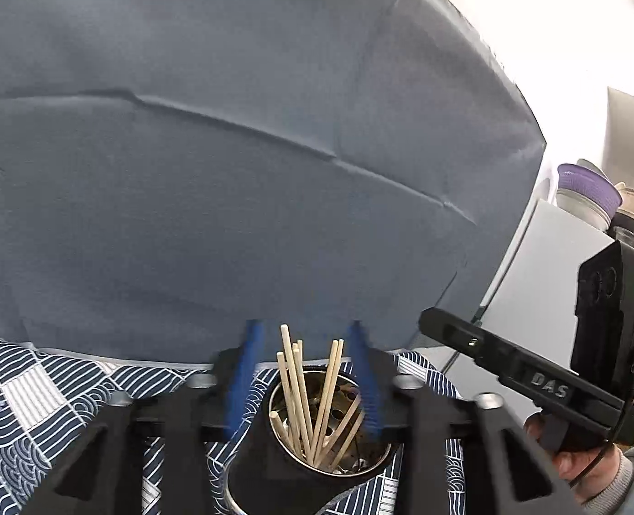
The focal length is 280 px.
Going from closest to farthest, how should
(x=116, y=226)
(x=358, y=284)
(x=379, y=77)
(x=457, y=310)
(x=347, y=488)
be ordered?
(x=347, y=488)
(x=116, y=226)
(x=379, y=77)
(x=358, y=284)
(x=457, y=310)

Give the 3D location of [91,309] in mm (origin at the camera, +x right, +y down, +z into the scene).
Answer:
(-256, 60, 240)

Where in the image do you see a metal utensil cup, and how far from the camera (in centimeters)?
[377, 456], 16.5 centimeters

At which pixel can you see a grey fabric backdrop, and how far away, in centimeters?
(213,189), 24.9 centimeters

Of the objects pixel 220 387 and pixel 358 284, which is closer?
pixel 220 387

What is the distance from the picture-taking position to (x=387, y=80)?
0.887 feet

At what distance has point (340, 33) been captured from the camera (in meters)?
0.22

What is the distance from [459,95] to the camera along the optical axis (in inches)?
12.77

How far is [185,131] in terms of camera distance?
0.691ft

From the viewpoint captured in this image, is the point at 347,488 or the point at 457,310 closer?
the point at 347,488

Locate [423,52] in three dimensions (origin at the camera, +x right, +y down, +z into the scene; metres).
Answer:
(0.140, -0.260, 0.268)

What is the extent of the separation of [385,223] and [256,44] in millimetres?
268

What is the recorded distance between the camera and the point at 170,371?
0.32m

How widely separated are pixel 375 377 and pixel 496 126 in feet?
1.68

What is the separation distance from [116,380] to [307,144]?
363mm

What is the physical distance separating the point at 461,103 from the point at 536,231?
51.3cm

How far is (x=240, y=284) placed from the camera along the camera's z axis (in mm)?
314

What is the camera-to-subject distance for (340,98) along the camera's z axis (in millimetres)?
260

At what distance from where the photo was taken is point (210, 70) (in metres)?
0.19
